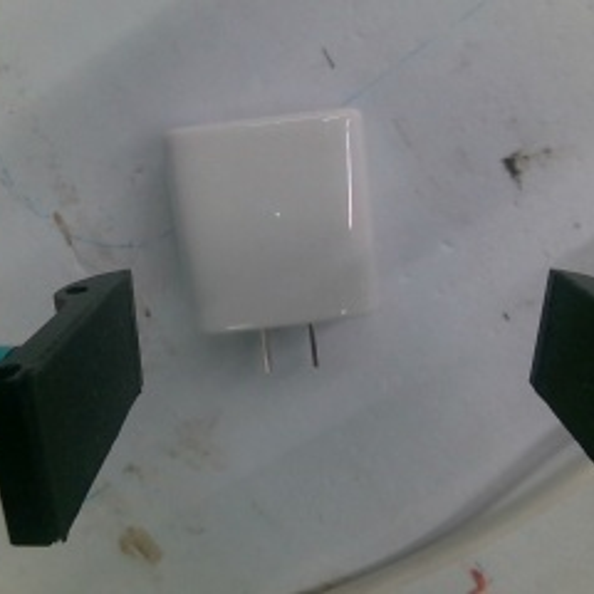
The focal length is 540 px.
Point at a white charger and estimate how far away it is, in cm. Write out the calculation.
Position in the image: (268, 174)
Edge pixels: (263, 120), (283, 324)
Apparent span = sqrt((283 - 263)^2 + (324 - 120)^2) = 205 px
Physical span ≈ 4.6 cm
Distance from the camera = focal length * physical span / apparent span = 540 * 4.6 / 205 = 12.1 cm
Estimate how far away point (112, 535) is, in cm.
17.5
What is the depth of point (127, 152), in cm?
14.6
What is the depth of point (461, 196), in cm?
14.9
